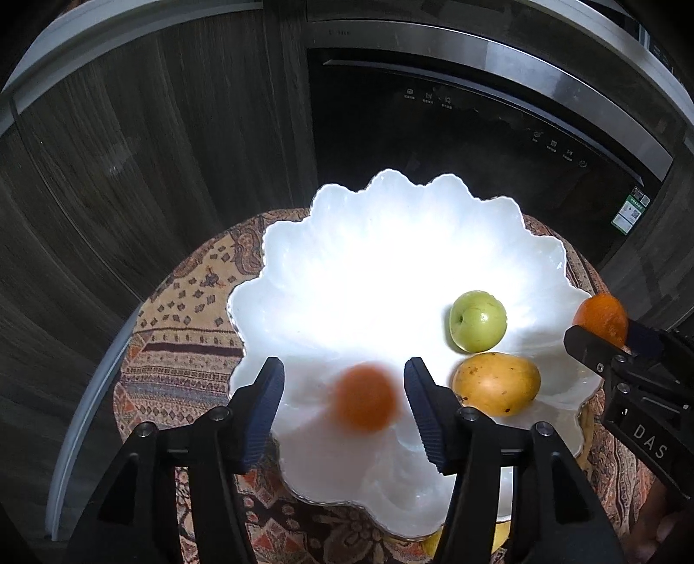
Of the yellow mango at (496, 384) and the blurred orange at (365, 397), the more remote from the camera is the blurred orange.
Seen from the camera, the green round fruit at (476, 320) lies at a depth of 176 mm.
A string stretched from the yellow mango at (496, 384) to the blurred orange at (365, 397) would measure 95 mm.
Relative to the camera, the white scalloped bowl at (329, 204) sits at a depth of 220 mm.
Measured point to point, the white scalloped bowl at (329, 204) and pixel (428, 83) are 254 mm apart.
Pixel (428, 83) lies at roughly 269 mm from the camera.
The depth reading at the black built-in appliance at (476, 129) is 292 mm.
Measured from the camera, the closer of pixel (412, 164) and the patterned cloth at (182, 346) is the patterned cloth at (182, 346).
